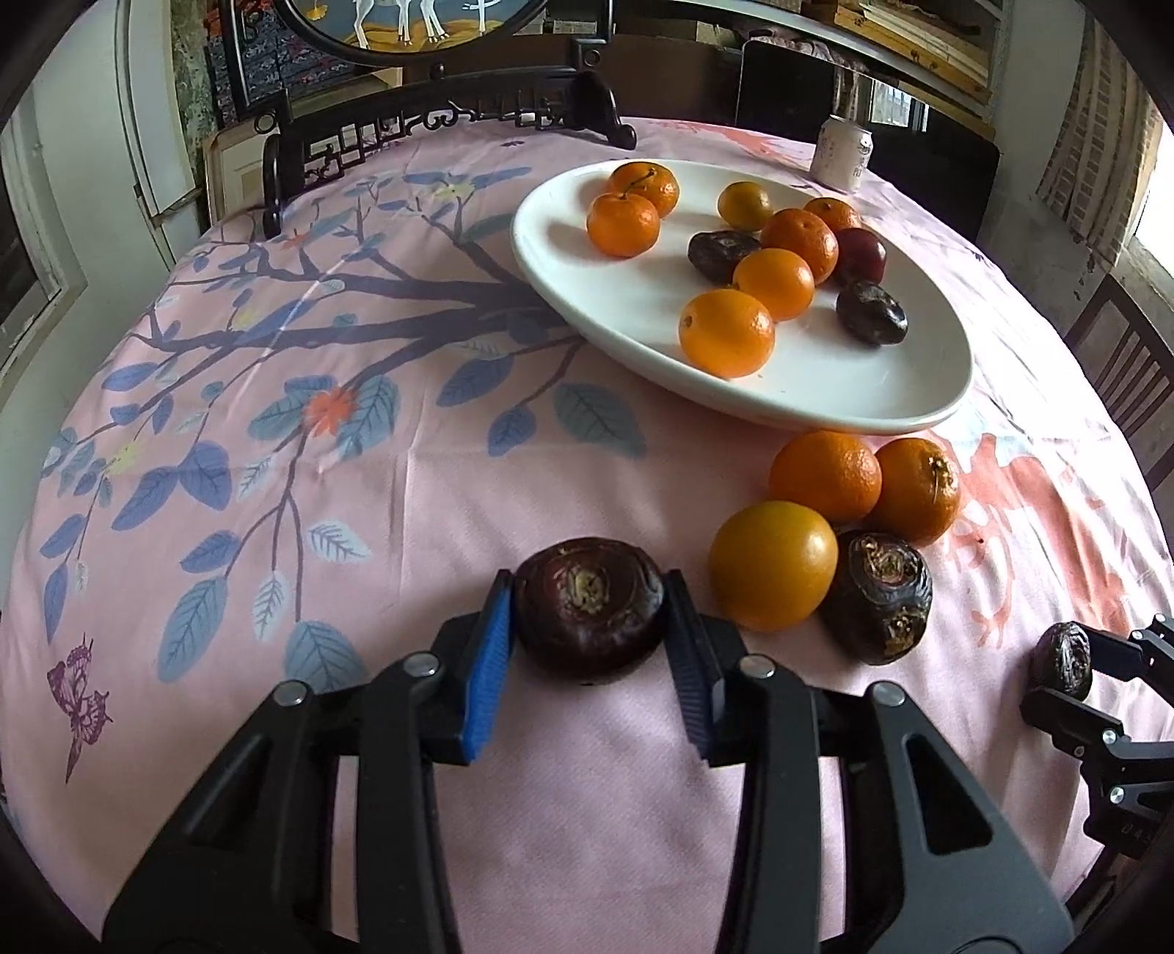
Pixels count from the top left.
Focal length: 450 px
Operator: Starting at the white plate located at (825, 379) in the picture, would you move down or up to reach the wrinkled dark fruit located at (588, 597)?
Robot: down
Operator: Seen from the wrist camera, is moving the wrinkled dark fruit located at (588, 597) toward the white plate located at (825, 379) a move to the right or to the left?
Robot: right
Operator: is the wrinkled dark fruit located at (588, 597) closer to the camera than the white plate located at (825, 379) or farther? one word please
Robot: closer
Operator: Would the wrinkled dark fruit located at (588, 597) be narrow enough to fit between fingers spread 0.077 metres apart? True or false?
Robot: true
